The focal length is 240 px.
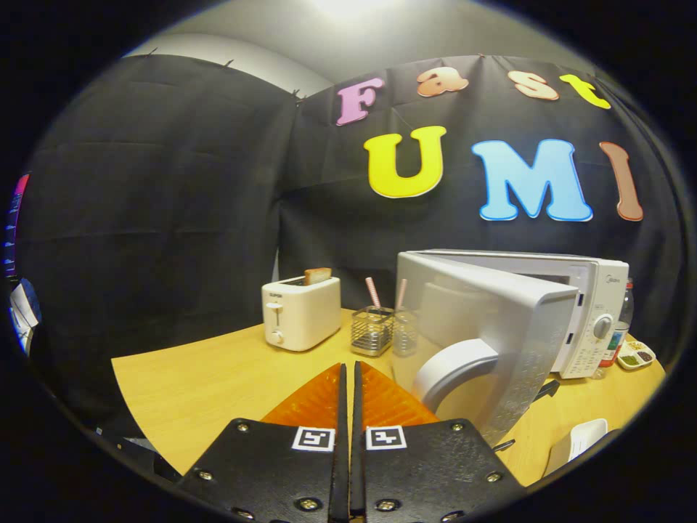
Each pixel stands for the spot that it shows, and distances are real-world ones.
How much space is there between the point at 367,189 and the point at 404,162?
17.0 cm

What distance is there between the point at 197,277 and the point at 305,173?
64.9 cm

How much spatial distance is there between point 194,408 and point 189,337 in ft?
1.823

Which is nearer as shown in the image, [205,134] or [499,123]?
[499,123]

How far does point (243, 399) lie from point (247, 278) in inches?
26.28

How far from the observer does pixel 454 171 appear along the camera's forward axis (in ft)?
2.034

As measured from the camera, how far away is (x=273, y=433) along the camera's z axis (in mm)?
58

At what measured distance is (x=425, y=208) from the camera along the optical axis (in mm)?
681

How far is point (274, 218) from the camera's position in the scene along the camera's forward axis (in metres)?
0.993

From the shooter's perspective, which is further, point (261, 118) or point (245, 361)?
point (261, 118)

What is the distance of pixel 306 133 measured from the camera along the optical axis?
98.1 centimetres

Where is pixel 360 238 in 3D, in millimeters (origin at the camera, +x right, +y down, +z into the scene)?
(41, -91, 821)

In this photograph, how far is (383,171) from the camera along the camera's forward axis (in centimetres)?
75.4

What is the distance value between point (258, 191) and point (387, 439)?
1.036 meters

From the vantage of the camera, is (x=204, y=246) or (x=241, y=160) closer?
(x=204, y=246)

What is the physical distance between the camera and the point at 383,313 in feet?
1.628

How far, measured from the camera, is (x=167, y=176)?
614 mm

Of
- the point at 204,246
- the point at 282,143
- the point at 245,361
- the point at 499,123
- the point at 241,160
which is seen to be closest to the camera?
the point at 245,361

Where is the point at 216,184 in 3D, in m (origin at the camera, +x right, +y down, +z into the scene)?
(-0.510, -0.345, 0.779)

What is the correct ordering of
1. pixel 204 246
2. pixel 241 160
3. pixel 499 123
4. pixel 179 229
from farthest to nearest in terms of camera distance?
pixel 241 160
pixel 204 246
pixel 179 229
pixel 499 123

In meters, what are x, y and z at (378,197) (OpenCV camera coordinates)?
(0.100, -0.248, 0.768)

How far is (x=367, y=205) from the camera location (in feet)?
2.608

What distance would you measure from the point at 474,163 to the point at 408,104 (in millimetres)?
415
